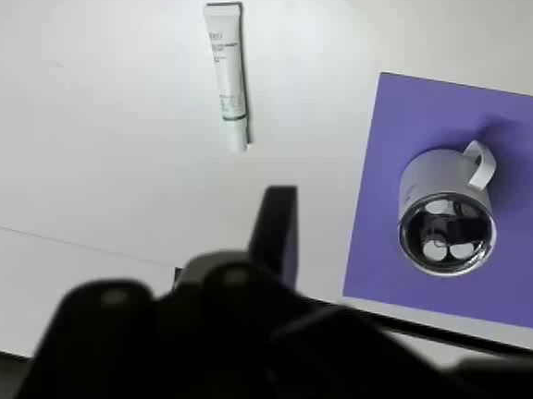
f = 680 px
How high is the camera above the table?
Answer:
about 61.5 centimeters
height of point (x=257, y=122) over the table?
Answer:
about 0.0 centimeters
